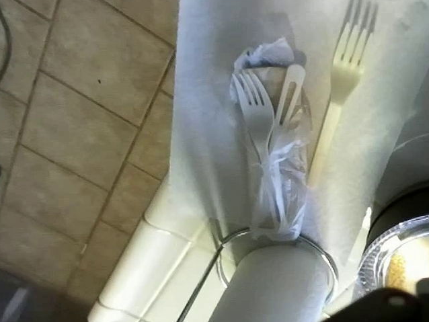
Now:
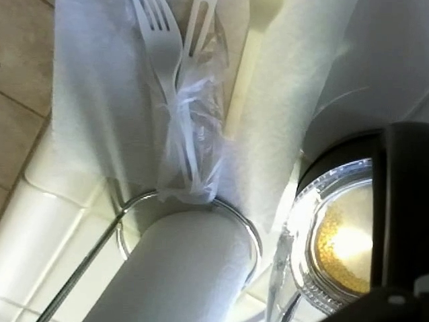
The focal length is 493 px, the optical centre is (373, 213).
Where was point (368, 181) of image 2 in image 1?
out of view
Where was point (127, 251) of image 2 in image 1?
[226, 279]
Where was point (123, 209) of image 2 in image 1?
[222, 243]
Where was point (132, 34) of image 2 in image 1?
[233, 108]
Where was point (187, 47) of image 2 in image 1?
[278, 117]
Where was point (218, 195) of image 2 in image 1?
[302, 233]
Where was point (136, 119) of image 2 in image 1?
[234, 173]
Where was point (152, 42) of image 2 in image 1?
[250, 114]
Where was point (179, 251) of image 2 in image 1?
[271, 284]
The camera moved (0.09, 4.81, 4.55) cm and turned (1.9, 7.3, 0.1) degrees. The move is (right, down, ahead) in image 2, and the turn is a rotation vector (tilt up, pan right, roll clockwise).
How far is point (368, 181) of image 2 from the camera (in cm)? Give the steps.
In image 1: out of view, so can't triangulate
Estimated depth ~ 33.6 cm
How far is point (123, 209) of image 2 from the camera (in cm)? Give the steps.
In image 1: (222, 243)
Lens distortion: small
Corrected for the turn = (222, 243) rotated by (-1.9, -7.3, -0.1) degrees = (150, 262)
Disparity in y = 262 - 209 = 53 px
Pixels from centre = 262 - 213 = 49 px
Depth = (focal length * move down - pixels from centre * move ahead) / disparity = (493 * 4.81 - 49 * 4.55) / 53 = (2371.33 - 222.95) / 53 = 2148.38 / 53 = 40.5 cm
